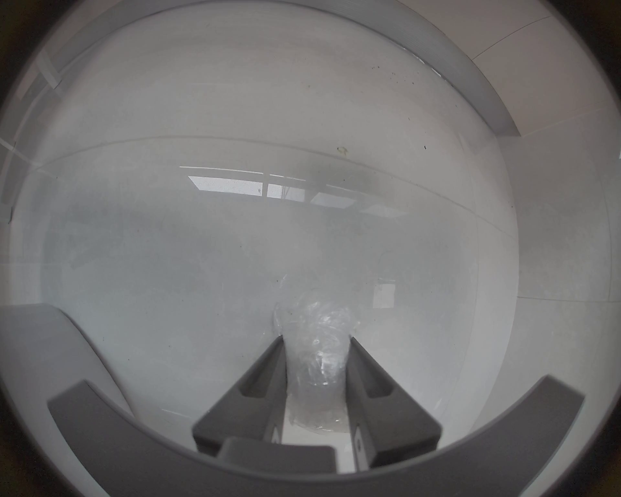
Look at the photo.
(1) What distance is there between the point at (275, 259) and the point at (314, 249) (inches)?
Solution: 1
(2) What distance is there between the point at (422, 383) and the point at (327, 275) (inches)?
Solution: 8
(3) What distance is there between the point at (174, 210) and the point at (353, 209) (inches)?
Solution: 5
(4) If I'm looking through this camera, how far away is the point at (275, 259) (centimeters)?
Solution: 11
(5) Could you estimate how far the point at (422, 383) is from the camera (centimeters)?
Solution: 16
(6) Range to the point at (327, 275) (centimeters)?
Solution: 12
